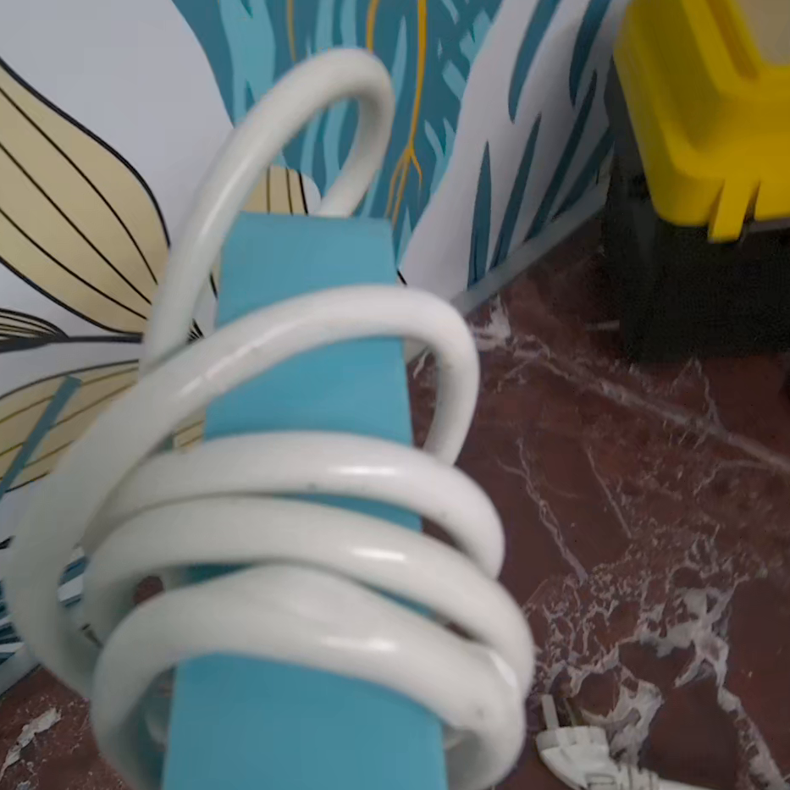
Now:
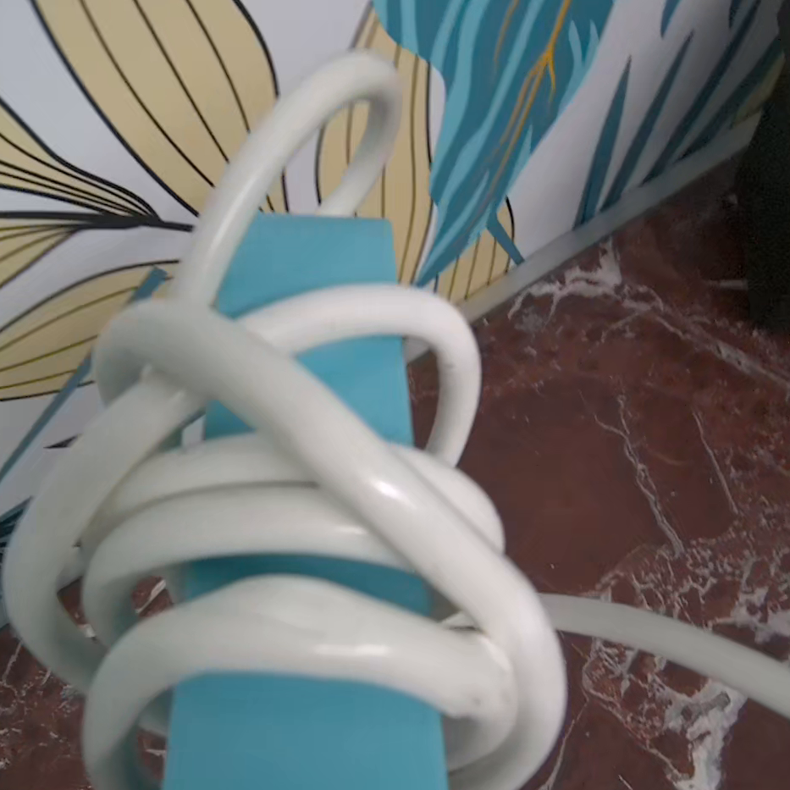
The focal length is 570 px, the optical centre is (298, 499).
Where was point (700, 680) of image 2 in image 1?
[613, 699]
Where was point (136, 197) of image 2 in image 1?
[40, 320]
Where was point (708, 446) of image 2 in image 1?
[600, 477]
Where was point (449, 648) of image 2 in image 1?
moved
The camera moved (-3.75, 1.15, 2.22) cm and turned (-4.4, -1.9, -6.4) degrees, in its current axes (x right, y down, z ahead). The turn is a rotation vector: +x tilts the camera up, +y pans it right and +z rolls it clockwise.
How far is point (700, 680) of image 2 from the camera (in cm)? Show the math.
Match in image 1: (613, 699)
Lens distortion: small, but non-square pixels can throw off triangulation
Depth ≈ 30.6 cm
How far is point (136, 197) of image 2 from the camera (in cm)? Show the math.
Match in image 1: (40, 320)
Lens distortion: small, but non-square pixels can throw off triangulation
Depth ≈ 28.4 cm
